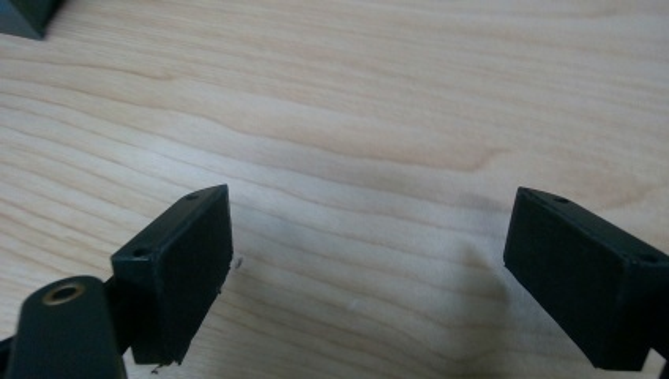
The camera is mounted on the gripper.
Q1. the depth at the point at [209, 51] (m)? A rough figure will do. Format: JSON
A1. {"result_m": 0.15}

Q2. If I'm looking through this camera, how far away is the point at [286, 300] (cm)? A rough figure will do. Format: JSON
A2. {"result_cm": 10}

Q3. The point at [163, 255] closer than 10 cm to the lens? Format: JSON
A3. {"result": true}

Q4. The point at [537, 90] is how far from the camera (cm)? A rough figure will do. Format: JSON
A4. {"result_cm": 14}

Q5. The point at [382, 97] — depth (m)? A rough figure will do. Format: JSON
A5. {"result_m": 0.14}

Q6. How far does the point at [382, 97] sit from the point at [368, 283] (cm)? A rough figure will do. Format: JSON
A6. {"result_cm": 7}

